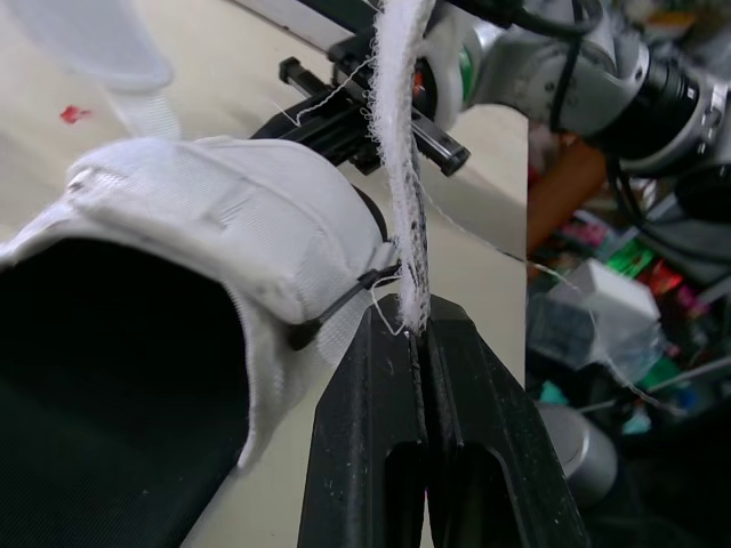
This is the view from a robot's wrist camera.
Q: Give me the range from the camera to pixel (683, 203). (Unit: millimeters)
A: 289
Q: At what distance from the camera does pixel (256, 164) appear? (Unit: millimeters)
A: 132
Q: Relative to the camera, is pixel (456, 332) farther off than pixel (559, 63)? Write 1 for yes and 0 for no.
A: 0
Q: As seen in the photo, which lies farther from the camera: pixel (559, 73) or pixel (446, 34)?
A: pixel (559, 73)
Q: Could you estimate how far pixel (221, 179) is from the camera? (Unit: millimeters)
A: 116
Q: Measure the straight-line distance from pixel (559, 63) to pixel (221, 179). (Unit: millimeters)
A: 211
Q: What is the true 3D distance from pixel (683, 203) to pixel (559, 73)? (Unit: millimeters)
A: 127
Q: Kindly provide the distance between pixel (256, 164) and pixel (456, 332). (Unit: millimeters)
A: 85
